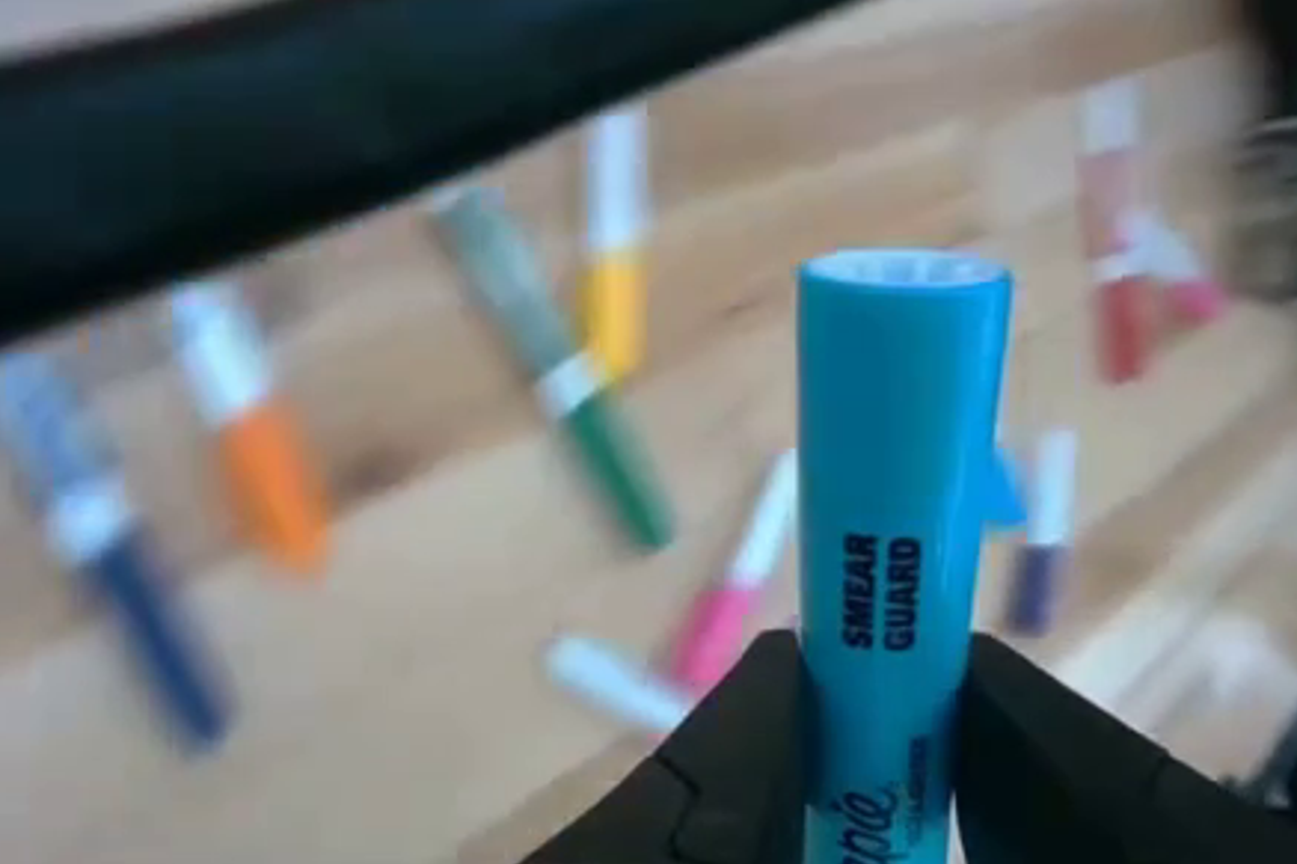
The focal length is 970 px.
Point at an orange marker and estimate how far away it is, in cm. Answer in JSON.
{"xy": [277, 497], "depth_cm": 21.2}
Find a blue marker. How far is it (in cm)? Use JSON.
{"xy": [903, 310], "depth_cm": 7.6}
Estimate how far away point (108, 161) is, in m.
0.199
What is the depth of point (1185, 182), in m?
0.490
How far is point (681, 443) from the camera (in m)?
0.289
